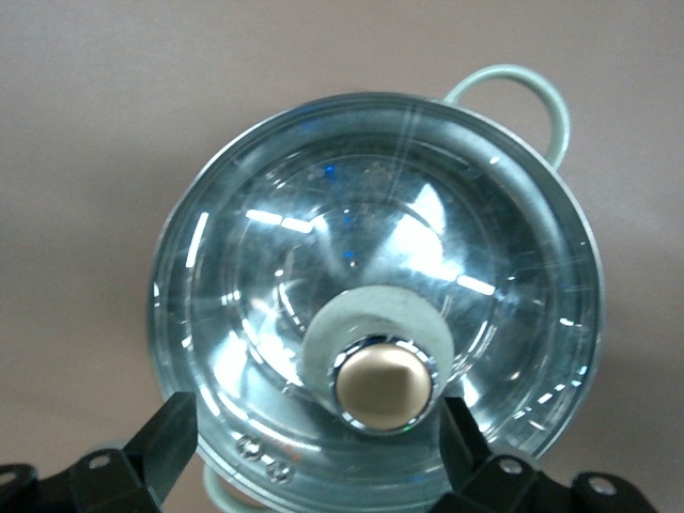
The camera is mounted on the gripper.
- Give the pixel coordinates of the knob.
- [387, 381]
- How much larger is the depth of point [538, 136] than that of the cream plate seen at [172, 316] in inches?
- I can't spot any cream plate.
